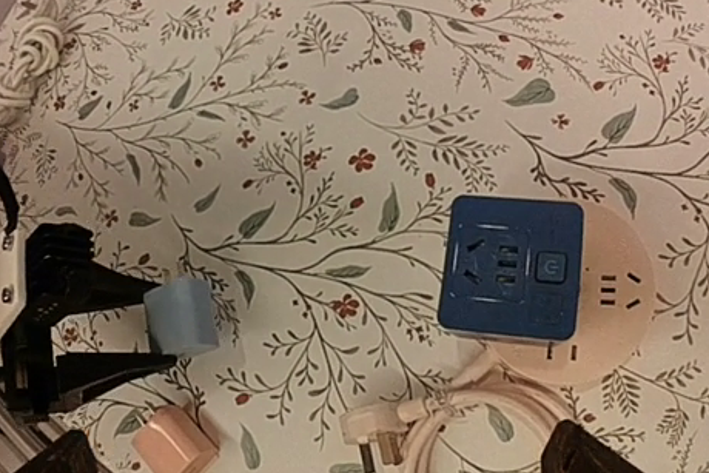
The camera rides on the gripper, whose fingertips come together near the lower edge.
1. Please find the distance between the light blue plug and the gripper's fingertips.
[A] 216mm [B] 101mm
[A]
